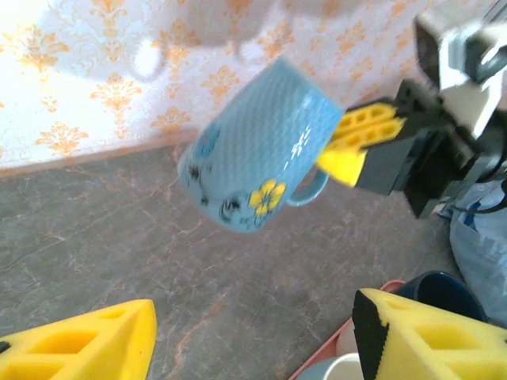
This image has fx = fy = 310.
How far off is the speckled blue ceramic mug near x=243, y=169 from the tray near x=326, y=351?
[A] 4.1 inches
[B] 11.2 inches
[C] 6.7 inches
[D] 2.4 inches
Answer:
B
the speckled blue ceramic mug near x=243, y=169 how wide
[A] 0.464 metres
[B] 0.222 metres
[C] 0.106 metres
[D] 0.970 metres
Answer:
C
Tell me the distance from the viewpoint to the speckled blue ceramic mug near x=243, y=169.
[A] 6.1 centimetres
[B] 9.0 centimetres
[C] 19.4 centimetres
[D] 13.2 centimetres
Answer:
C
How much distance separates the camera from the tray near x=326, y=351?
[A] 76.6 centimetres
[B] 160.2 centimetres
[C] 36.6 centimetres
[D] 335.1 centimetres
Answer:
C
